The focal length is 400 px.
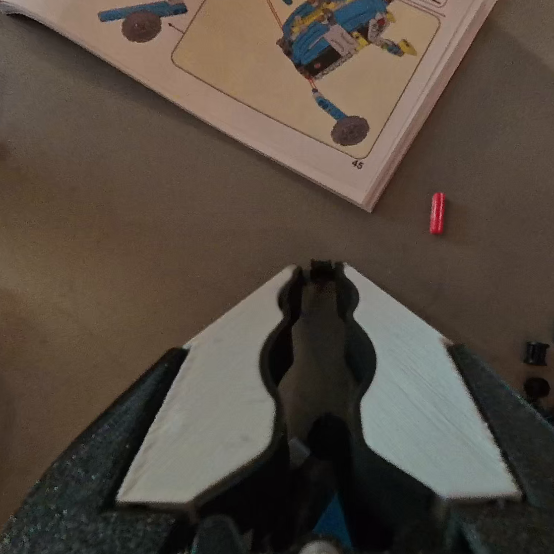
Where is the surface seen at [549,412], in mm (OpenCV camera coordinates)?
(100, 50, 129)

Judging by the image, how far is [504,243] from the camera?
147 mm

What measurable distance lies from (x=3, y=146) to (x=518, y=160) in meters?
0.211

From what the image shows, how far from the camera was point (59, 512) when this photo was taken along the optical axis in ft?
0.206

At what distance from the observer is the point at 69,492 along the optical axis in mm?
66

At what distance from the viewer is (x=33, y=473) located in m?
0.155

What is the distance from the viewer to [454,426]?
6.9 centimetres

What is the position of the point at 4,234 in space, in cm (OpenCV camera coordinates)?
(-10.6, -1.4, 17.8)

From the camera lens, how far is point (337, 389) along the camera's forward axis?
14.5cm

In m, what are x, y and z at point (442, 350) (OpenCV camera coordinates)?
(0.039, 0.018, 0.087)

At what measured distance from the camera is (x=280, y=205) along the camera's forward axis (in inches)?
6.47

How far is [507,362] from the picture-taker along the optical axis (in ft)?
0.449

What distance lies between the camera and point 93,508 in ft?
0.207
